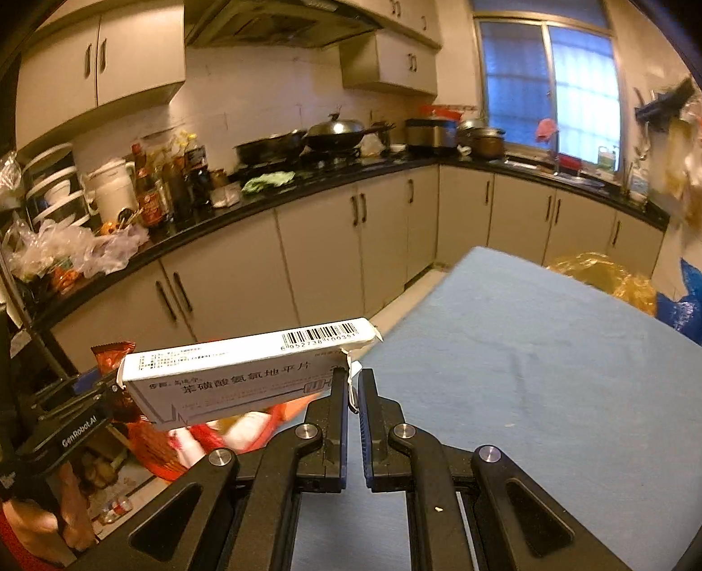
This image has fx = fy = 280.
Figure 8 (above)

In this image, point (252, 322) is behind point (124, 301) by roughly 0.358 metres.
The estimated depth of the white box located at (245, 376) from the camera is 0.101 metres.
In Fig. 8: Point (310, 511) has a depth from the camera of 0.161 metres.
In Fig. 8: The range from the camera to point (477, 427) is 0.215 metres.
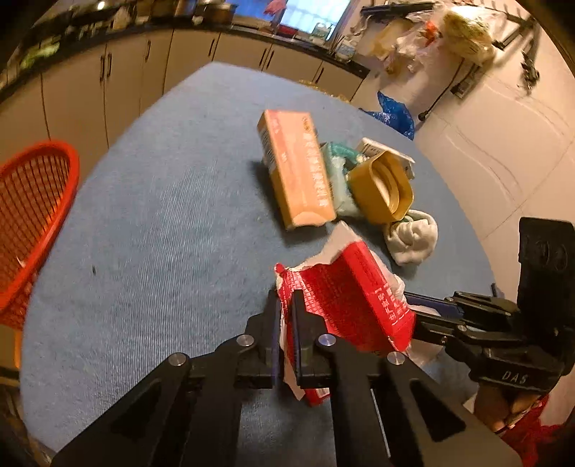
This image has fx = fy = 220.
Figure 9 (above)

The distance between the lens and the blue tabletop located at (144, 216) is 0.131 metres.
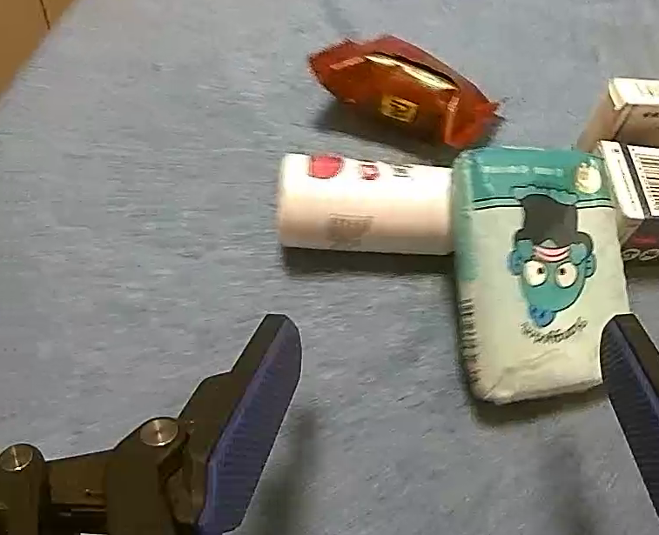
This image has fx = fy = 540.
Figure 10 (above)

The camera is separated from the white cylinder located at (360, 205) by 0.161 metres.
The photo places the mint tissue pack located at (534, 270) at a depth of 0.144 metres.
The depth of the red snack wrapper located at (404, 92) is 0.190 metres.
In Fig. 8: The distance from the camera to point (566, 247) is 1.154 metres.
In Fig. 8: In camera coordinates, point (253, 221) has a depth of 0.790 metres.
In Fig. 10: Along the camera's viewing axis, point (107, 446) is 0.149 metres out.
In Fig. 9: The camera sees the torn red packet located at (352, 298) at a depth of 0.111 metres.
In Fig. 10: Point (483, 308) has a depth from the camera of 0.146 metres.
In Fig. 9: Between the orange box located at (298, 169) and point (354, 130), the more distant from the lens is point (354, 130).
